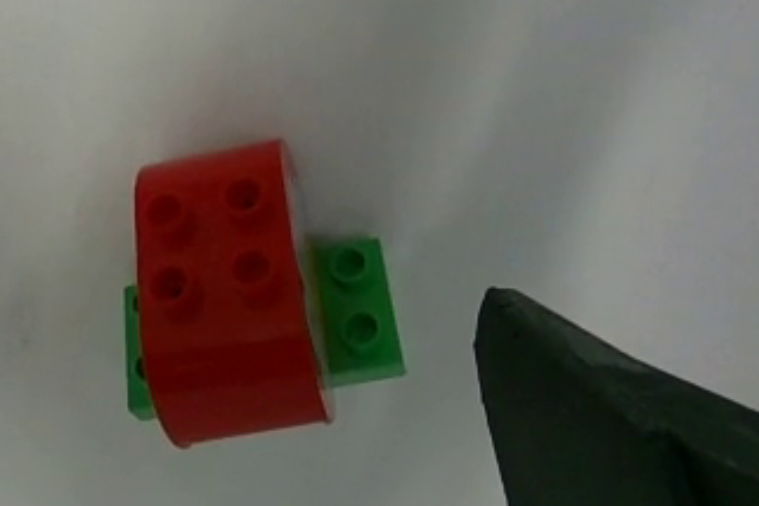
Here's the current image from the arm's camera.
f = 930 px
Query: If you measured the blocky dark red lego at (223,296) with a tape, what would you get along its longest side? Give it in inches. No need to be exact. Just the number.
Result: 2
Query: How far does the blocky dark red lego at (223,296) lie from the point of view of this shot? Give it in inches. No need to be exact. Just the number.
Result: 7
